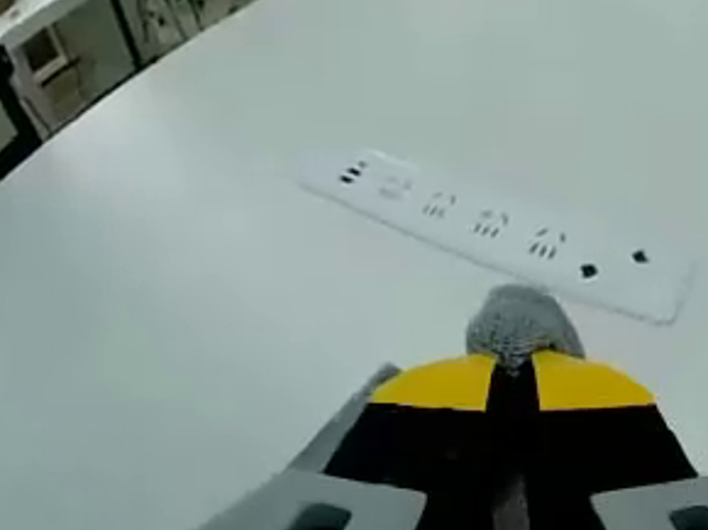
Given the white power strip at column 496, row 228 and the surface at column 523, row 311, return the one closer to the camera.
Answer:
the surface at column 523, row 311
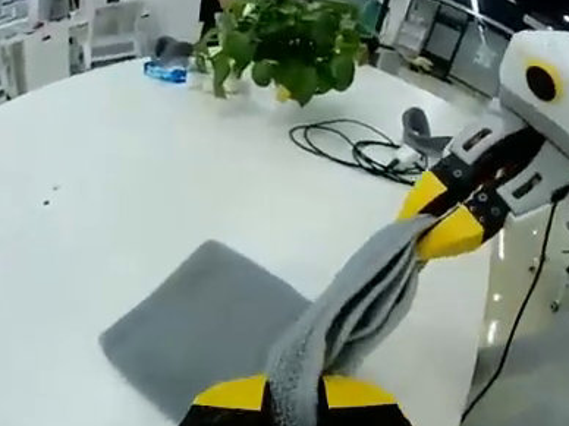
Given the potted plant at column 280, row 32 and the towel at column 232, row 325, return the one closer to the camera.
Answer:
the towel
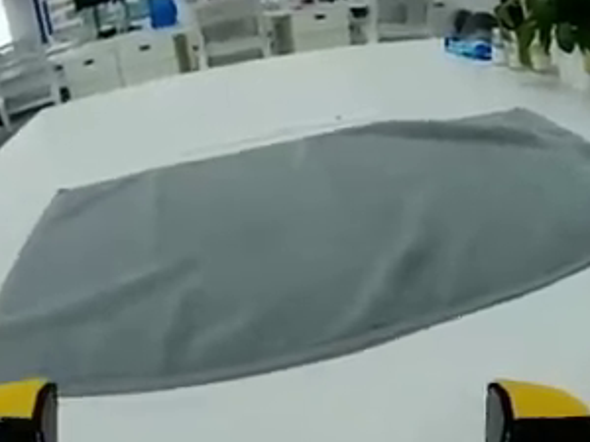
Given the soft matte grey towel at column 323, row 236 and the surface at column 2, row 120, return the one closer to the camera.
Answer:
the soft matte grey towel at column 323, row 236
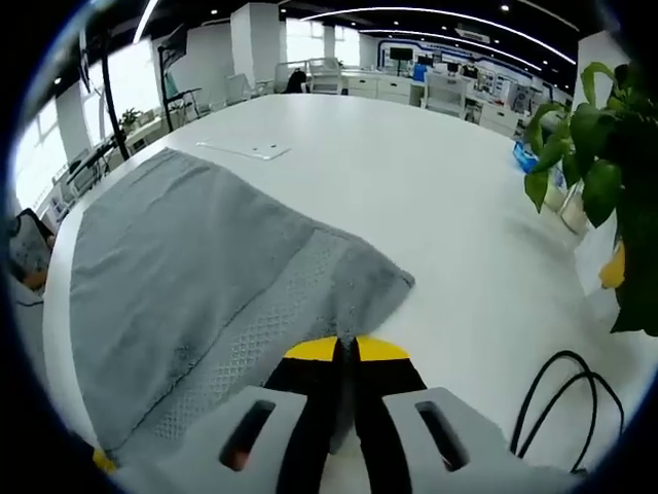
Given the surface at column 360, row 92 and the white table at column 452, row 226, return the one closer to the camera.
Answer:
the white table at column 452, row 226
